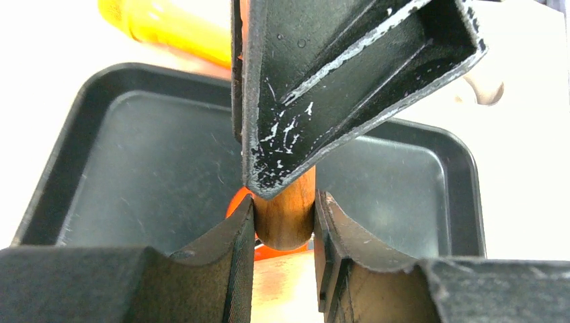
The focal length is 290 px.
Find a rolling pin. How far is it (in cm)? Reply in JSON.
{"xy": [283, 219], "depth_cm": 12.3}
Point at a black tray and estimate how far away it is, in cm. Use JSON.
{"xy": [139, 184], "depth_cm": 22.9}
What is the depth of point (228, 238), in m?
0.087
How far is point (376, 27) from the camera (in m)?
0.073
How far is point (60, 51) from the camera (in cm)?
25.4
